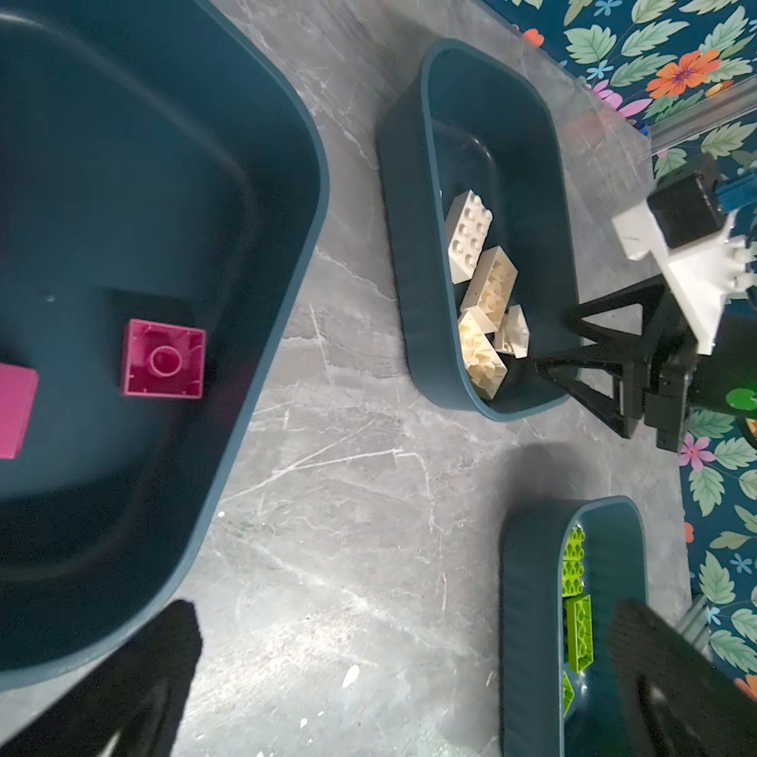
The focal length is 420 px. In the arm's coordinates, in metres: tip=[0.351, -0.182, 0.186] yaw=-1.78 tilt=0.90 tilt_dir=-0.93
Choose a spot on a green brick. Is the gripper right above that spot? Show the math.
Green brick: pixel (578, 605)
Spot straight below the gripper: (200, 531)
Error right in the image ~ 0.359 m
Error up in the image ~ -0.107 m
Image right, in the arm's axes = (cos(yaw), sin(yaw)) = (cos(-1.78), sin(-1.78)) = (-0.208, -0.978)
Image up, in the arm's axes = (-sin(yaw), cos(yaw)) = (0.978, -0.208)
Move = error right * image right + error up * image up = 0.359 * (-0.208, -0.978) + (-0.107) * (0.978, -0.208) = (-0.179, -0.329) m
Goal = tip + move = (0.351, -0.182) + (-0.179, -0.329) = (0.172, -0.511) m
Distance to move = sqrt((-0.179)**2 + (-0.329)**2) = 0.375 m
Lined up (within 0.02 m)? 0.375 >= 0.02, so no
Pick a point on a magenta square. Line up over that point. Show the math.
Magenta square: pixel (166, 351)
Spot straight below the gripper: (200, 531)
Error right in the image ~ -0.026 m
Error up in the image ~ 0.082 m
Image right, in the arm's axes = (cos(yaw), sin(yaw)) = (cos(-1.78), sin(-1.78)) = (-0.208, -0.978)
Image up, in the arm's axes = (-sin(yaw), cos(yaw)) = (0.978, -0.208)
Move = error right * image right + error up * image up = -0.026 * (-0.208, -0.978) + 0.082 * (0.978, -0.208) = (0.086, 0.008) m
Goal = tip + move = (0.351, -0.182) + (0.086, 0.008) = (0.437, -0.174) m
Distance to move = sqrt(0.086**2 + 0.008**2) = 0.086 m
Lined up to begin with (within 0.02 m)? 0.086 >= 0.02, so no
